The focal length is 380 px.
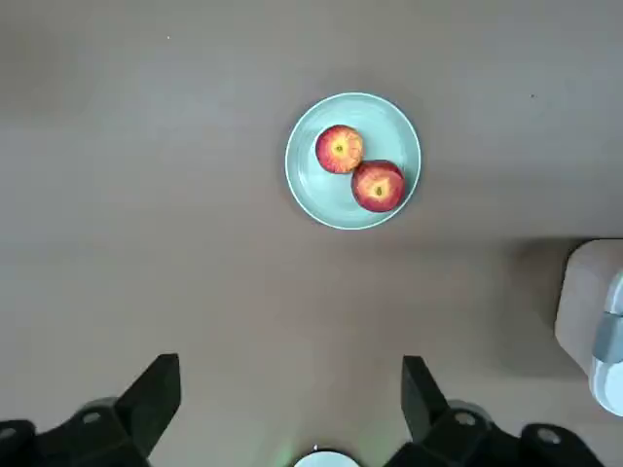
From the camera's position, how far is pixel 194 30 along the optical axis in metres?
0.541

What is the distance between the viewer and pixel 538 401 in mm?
668

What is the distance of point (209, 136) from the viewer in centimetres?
57.7

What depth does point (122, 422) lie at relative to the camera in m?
0.101

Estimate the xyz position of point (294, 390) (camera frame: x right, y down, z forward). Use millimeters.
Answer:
(-34, 275, 681)

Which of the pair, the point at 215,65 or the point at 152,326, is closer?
the point at 215,65

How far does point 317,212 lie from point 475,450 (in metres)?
0.509

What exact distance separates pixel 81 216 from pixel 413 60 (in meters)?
0.574

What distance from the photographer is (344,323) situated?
0.645m

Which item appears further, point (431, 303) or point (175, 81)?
point (431, 303)

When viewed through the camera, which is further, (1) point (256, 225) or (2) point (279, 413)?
(2) point (279, 413)

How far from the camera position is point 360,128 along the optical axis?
0.559m

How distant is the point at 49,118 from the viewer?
1.899ft

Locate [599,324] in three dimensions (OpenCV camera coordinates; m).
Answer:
(0.367, 0.110, 0.480)

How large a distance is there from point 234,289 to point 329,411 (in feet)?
0.941

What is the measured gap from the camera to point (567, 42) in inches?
20.74

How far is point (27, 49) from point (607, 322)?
885mm

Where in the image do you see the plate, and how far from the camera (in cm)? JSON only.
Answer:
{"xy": [309, 199], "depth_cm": 58.3}
